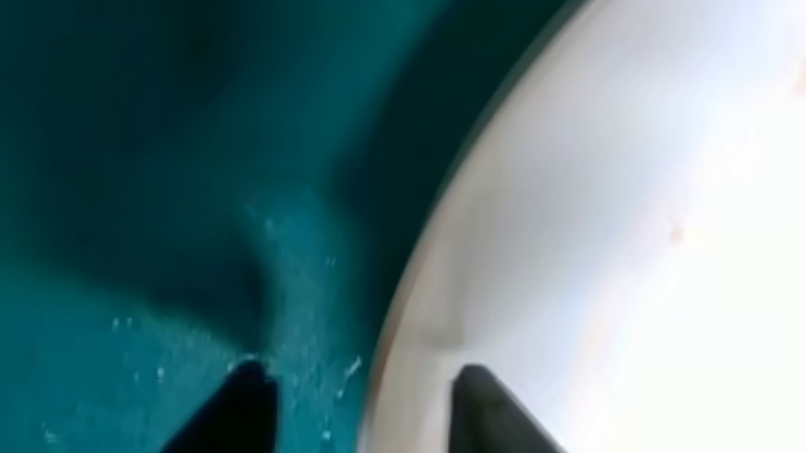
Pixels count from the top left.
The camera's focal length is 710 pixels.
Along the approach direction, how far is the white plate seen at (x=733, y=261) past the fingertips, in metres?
0.013 m
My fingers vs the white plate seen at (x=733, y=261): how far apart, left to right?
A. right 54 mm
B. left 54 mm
A
